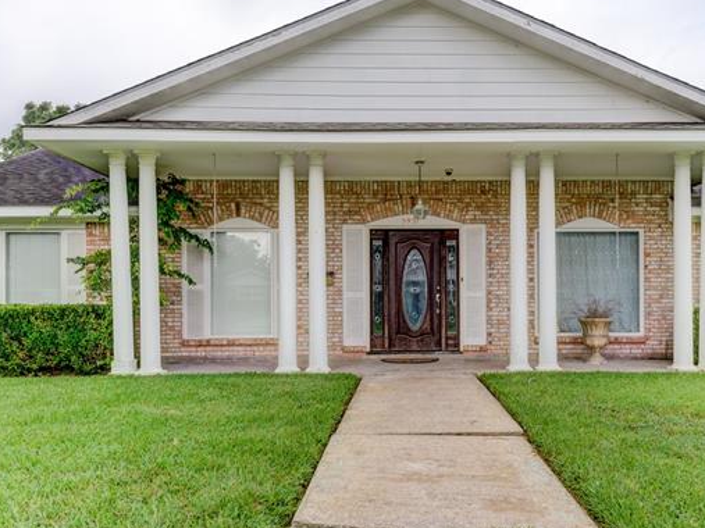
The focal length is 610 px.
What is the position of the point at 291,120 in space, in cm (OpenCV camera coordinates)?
(-79, -195, 857)

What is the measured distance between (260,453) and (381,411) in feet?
5.72

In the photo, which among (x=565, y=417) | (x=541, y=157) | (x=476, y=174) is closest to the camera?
(x=565, y=417)

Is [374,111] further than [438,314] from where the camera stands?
No

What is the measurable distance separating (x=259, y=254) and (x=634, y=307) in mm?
6568

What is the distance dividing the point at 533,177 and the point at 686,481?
753cm

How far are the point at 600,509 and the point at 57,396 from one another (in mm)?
5659

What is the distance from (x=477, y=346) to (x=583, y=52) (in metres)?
4.89

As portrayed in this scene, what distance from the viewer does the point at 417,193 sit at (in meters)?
10.5

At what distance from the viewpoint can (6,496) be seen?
11.1 ft

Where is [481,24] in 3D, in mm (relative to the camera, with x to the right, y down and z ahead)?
(1843, -3337, 8594)

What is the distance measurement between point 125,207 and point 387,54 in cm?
409

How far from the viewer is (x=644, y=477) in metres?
3.38

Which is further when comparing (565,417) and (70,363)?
(70,363)

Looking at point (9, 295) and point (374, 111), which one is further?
point (9, 295)

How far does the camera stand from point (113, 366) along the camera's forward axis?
847 centimetres

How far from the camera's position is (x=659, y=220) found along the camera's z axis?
33.8ft

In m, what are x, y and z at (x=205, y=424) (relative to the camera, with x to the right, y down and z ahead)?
(-1.18, 1.32, 5.07)

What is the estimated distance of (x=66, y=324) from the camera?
865 cm

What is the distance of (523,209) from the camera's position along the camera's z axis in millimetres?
8253

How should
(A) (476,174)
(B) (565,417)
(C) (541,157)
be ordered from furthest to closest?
(A) (476,174) → (C) (541,157) → (B) (565,417)

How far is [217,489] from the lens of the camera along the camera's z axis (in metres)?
3.37

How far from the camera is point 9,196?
1095 cm
